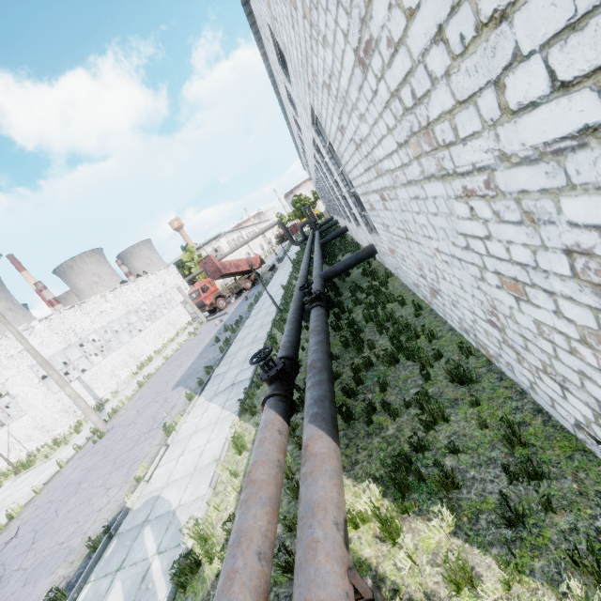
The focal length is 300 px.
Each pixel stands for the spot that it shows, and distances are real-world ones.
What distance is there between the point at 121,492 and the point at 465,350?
1053cm

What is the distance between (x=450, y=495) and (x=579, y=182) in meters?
4.02

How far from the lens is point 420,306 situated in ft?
28.6

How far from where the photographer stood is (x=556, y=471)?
3.61 meters

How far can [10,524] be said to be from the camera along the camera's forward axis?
39.3 feet

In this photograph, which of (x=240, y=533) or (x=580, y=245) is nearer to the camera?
(x=580, y=245)

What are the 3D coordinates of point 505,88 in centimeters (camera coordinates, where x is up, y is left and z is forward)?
(135, -131, 192)

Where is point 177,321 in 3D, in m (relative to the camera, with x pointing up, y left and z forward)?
(-2.66, 15.45, 37.88)

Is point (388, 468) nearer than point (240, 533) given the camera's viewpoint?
No

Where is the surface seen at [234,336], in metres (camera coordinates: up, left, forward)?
(-2.22, 4.07, 18.47)

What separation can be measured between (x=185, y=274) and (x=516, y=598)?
2026 inches

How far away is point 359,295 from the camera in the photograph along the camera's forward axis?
12.9m

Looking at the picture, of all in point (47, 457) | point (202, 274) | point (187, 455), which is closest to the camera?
point (187, 455)

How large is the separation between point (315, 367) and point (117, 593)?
568 cm

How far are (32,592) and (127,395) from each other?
13330 mm

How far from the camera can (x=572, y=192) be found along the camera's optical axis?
1.86m

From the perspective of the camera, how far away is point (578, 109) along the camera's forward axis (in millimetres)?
1545

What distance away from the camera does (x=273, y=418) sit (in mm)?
5664

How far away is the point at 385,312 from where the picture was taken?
364 inches

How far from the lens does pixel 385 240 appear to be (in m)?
10.1

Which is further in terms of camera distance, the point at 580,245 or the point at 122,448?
the point at 122,448

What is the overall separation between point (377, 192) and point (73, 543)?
12.3 metres

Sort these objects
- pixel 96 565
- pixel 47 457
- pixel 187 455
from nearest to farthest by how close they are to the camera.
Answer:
pixel 96 565, pixel 187 455, pixel 47 457
